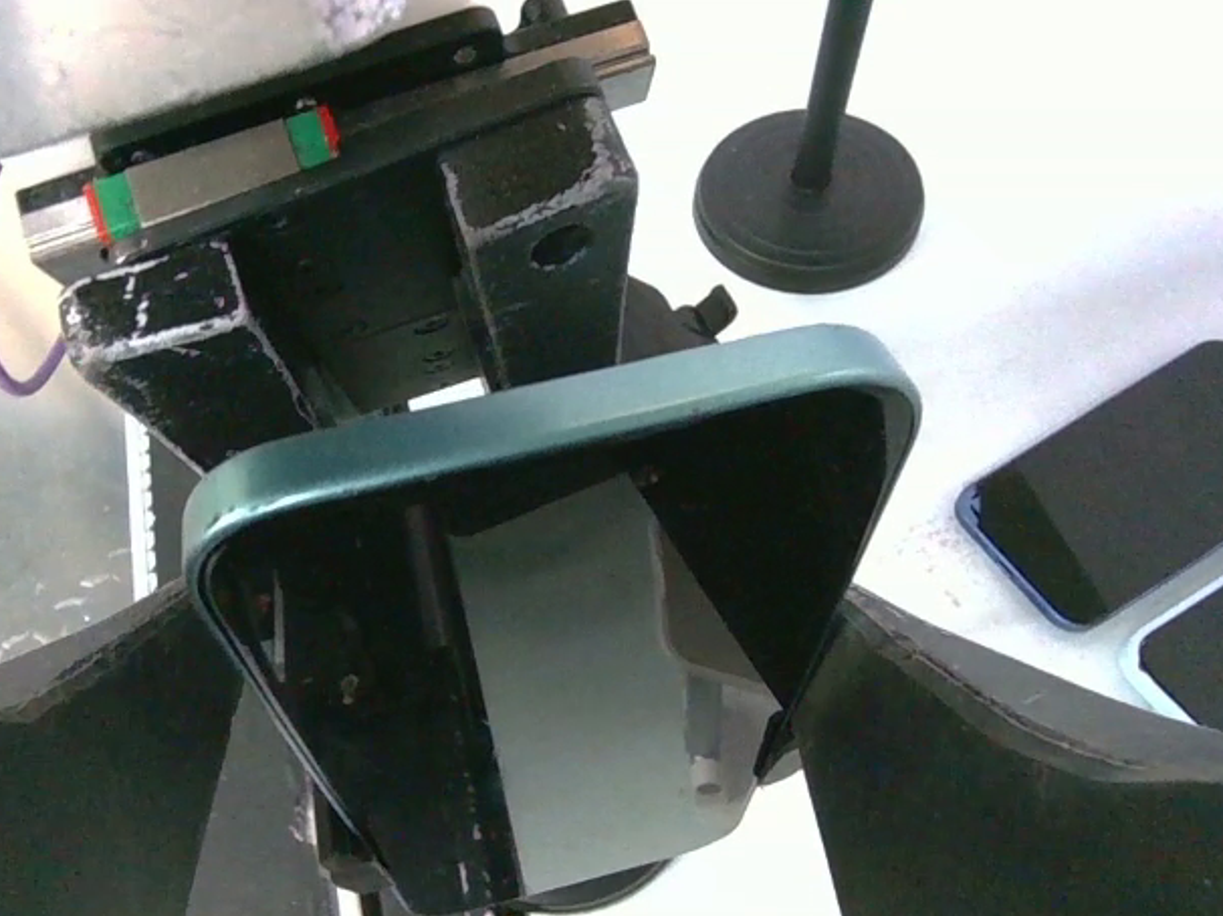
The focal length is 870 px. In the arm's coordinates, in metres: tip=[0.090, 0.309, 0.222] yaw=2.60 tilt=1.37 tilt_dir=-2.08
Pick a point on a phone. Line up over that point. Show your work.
Phone: at (1195, 452)
Spot straight below the gripper: (595, 773)
Offset right in the image ≈ 0.253 m
Offset up in the image ≈ 0.118 m
Image right, in the arm's axes = (cos(yaw), sin(yaw)) = (cos(2.60), sin(2.60)) = (-0.857, 0.516)
Image up, in the arm's axes = (-sin(yaw), cos(yaw)) = (-0.516, -0.857)
Move = offset right × image right + offset up × image up = 0.253 × (-0.857, 0.516) + 0.118 × (-0.516, -0.857) = (-0.278, 0.029) m
Goal = tip + move = (0.090, 0.309) + (-0.278, 0.029) = (-0.188, 0.338) m
Length of the move = √((-0.278)² + 0.029²) = 0.280 m
Lined up to begin with (within 0.02 m)? 0.280 ≥ 0.02, so no
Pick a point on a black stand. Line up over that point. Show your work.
Black stand: at (808, 204)
Spot straight below the gripper: (595, 773)
Offset right in the image ≈ 0.119 m
Offset up in the image ≈ 0.264 m
Image right, in the arm's axes = (cos(yaw), sin(yaw)) = (cos(2.60), sin(2.60)) = (-0.857, 0.516)
Image up, in the arm's axes = (-sin(yaw), cos(yaw)) = (-0.516, -0.857)
Move = offset right × image right + offset up × image up = 0.119 × (-0.857, 0.516) + 0.264 × (-0.516, -0.857) = (-0.238, -0.165) m
Goal = tip + move = (0.090, 0.309) + (-0.238, -0.165) = (-0.148, 0.144) m
Length of the move = √((-0.238)² + (-0.165)²) = 0.290 m
Lined up to begin with (within 0.02 m)? 0.290 ≥ 0.02, so no
